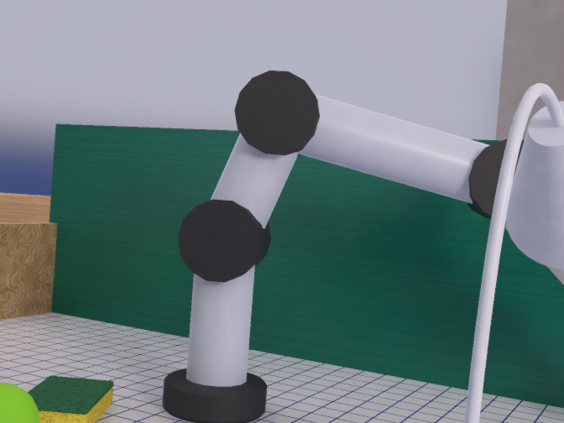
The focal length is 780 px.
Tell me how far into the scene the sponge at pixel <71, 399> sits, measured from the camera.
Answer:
765 millimetres
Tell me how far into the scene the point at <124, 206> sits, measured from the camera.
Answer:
1311 millimetres
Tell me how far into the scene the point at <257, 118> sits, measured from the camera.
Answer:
801 millimetres
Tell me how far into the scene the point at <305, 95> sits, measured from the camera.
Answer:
795 millimetres
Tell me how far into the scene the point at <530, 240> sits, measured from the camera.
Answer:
574 millimetres
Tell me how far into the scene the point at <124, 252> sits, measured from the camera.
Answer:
1310 millimetres
